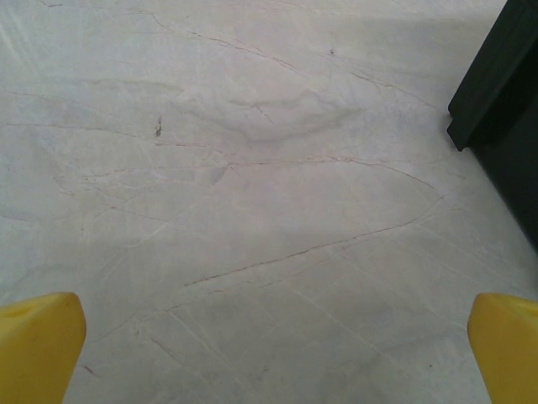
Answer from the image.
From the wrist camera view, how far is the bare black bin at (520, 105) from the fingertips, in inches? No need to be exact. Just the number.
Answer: 5
